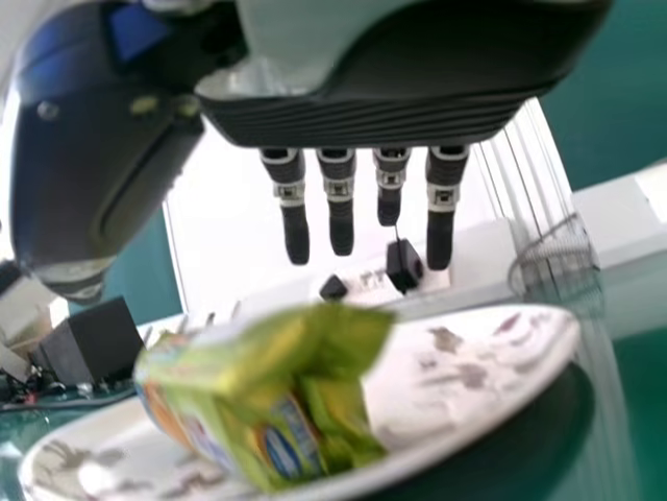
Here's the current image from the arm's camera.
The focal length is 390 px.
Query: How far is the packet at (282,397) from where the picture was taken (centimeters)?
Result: 8.7 centimeters
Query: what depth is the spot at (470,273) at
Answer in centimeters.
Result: 47.4 centimeters
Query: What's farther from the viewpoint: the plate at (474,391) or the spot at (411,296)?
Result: The spot at (411,296)
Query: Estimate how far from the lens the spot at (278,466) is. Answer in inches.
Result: 3.4 inches
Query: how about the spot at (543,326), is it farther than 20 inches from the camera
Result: No
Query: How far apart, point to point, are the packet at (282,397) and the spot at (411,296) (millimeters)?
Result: 418 millimeters
